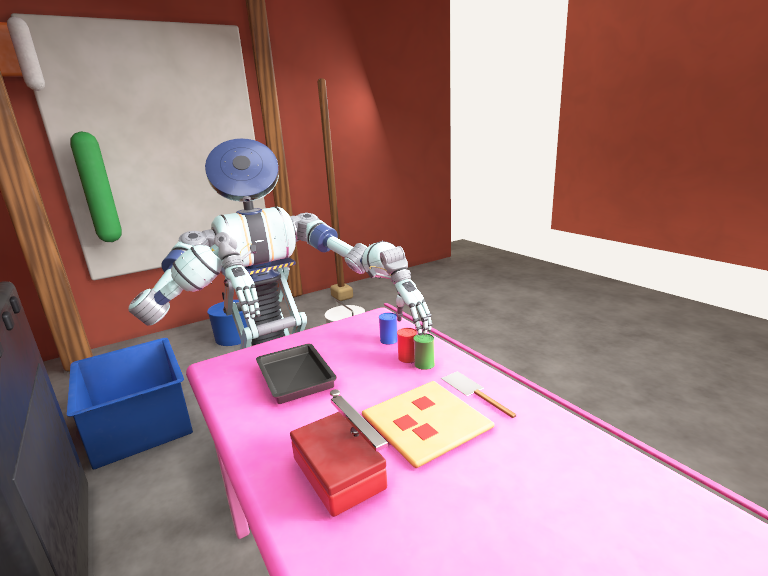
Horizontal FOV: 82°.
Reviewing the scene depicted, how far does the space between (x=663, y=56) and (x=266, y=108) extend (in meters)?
4.071

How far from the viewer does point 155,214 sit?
11.238ft

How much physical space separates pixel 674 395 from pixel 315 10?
12.704ft

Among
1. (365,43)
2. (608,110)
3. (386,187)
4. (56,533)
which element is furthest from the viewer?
(608,110)

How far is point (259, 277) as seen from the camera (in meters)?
1.804

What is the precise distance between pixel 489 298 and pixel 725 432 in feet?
6.696

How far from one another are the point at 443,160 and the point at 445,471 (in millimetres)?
4256

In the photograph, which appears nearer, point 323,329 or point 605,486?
point 605,486

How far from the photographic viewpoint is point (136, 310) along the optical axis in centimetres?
135.3

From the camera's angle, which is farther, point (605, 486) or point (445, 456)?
point (445, 456)

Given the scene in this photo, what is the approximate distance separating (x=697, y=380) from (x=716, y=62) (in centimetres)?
338.5

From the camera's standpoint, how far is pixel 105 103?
3075 millimetres

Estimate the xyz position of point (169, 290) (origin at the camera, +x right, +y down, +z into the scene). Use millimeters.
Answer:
(-661, 8, 1365)

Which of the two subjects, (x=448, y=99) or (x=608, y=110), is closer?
(x=448, y=99)

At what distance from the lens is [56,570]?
1296 mm

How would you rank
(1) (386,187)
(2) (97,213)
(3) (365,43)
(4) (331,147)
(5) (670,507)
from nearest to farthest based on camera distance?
(5) (670,507) < (2) (97,213) < (4) (331,147) < (3) (365,43) < (1) (386,187)

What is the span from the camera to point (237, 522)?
1755mm

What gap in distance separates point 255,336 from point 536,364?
6.301 ft

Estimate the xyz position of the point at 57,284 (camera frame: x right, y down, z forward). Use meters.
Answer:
(-2.193, -0.024, 2.974)

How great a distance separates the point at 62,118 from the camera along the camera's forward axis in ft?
9.755

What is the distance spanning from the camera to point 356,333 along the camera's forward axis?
5.662 feet

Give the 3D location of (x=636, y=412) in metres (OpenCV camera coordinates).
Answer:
(1.365, 0.673, 2.393)

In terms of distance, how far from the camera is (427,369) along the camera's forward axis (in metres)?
1.446
